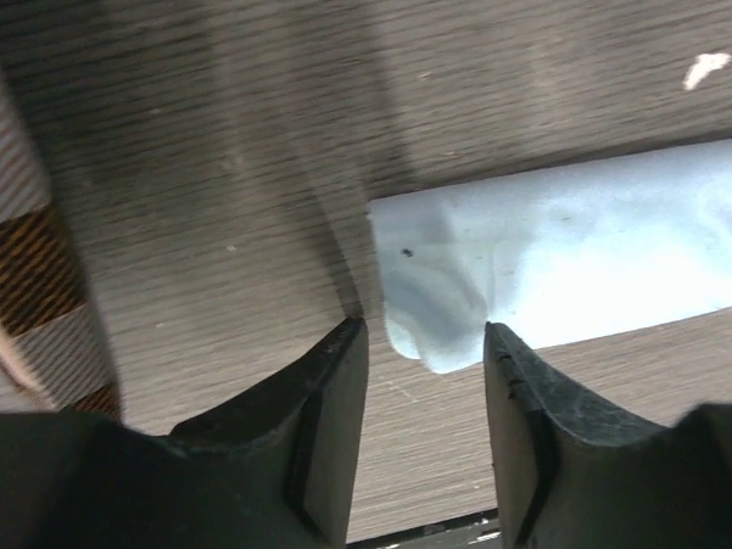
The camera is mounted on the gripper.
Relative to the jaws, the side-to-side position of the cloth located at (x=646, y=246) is 6.0 centimetres to the right.
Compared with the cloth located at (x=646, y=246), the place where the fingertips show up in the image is lower.
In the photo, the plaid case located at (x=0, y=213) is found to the left of the gripper.
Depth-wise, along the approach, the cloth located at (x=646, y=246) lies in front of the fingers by 1.3 centimetres.
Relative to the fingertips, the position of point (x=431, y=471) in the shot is lower.
